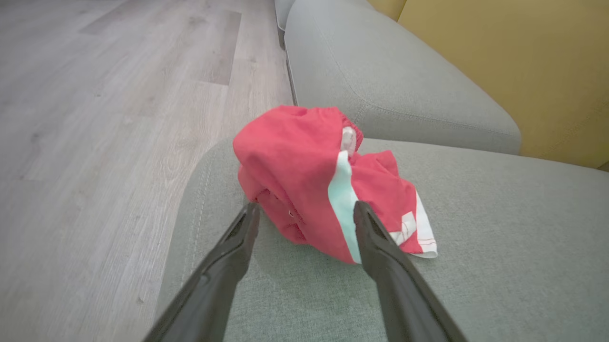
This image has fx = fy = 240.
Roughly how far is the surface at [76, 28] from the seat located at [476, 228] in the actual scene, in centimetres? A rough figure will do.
176

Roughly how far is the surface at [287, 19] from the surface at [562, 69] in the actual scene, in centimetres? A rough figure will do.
122

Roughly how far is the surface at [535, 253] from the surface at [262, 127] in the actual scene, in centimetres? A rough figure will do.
34

